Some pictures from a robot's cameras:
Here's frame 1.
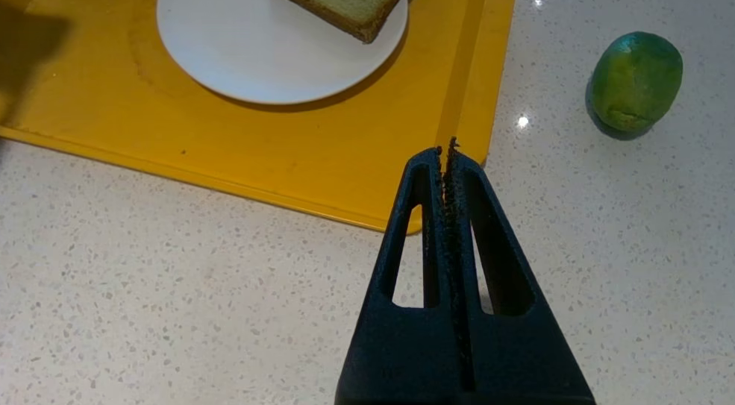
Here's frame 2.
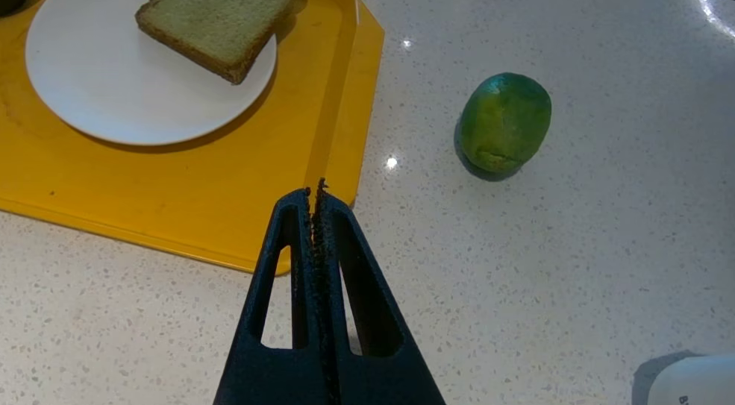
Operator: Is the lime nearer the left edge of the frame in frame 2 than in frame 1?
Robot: yes
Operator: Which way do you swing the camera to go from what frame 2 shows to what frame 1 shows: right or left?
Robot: left
